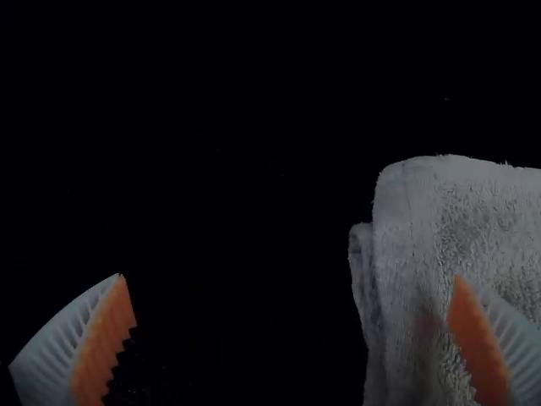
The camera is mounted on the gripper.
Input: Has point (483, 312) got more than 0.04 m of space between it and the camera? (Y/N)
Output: Y
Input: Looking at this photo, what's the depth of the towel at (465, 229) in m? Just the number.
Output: 0.155
